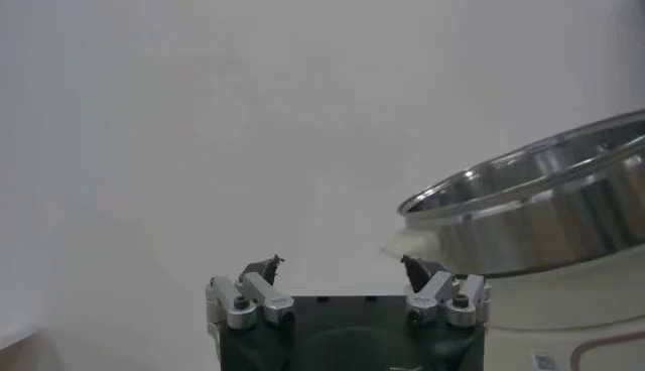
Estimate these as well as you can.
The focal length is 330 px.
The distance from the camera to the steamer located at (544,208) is 25.1 cm.
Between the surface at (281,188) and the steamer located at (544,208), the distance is 49.6 cm.
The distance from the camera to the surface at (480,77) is 77.2 cm.
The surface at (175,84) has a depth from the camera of 64.7 cm.
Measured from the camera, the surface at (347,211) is 69.9 cm away.
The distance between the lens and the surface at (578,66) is 81.8 cm.
